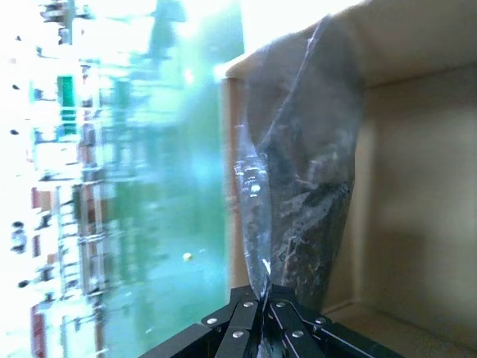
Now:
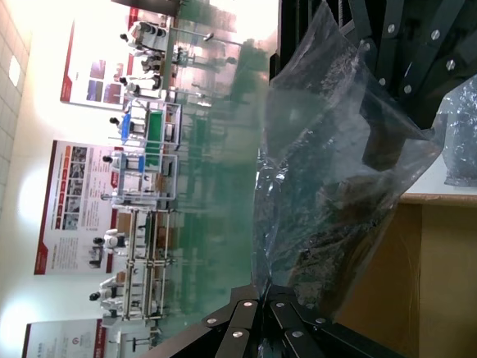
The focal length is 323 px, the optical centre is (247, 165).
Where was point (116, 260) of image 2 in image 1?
[44, 241]
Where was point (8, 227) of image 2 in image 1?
out of view
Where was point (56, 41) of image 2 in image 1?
out of view
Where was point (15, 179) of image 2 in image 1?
out of view
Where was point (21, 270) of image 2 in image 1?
out of view
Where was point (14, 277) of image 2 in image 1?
out of view
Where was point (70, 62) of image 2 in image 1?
out of view
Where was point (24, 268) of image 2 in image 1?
out of view
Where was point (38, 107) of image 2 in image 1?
out of view
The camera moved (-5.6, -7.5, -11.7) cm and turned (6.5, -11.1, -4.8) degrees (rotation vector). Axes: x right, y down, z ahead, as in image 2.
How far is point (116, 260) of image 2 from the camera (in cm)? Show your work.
Match in image 1: (44, 241)
Lens distortion: small
With the camera's turn undone = (44, 241) rotated by (-6.5, 11.1, 4.8) degrees = (112, 258)
Disparity in x = 112 - 116 = -4 px, too small to triangulate
Estimated depth: about 612.9 cm
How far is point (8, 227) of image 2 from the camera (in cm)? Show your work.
Match in image 1: out of view, so can't triangulate
Estimated depth: about 547.6 cm
